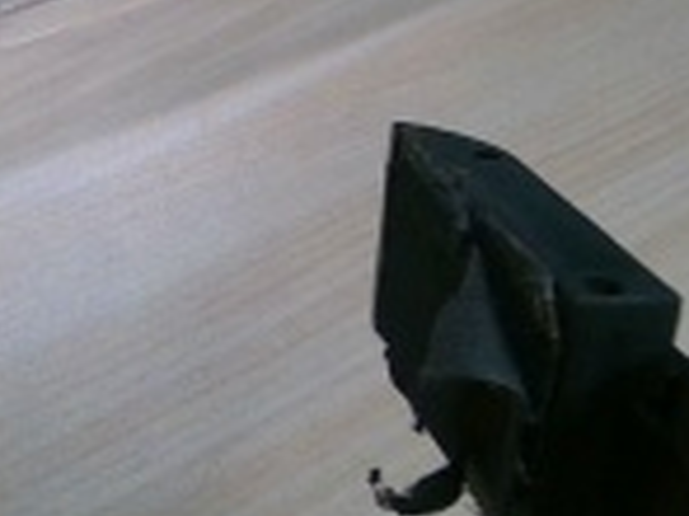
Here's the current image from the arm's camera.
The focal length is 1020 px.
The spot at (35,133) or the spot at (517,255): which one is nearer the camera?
the spot at (517,255)

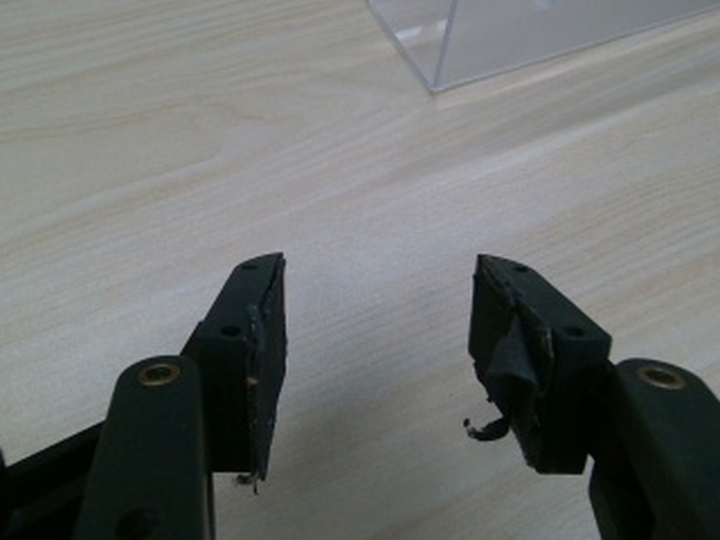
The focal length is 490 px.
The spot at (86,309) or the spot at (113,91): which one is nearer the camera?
the spot at (86,309)

